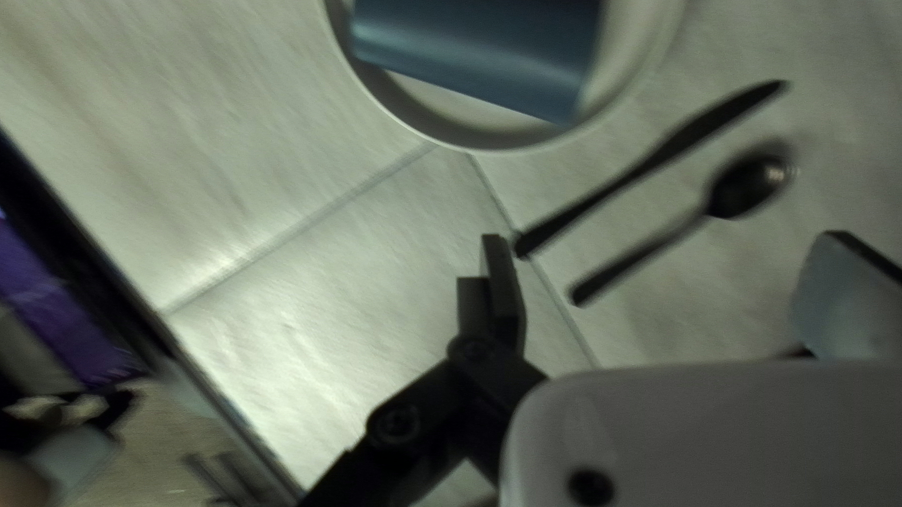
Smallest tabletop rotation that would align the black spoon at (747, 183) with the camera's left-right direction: 43°
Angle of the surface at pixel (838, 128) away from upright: 90°
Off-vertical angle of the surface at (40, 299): 63°
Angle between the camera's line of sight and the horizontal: 72°
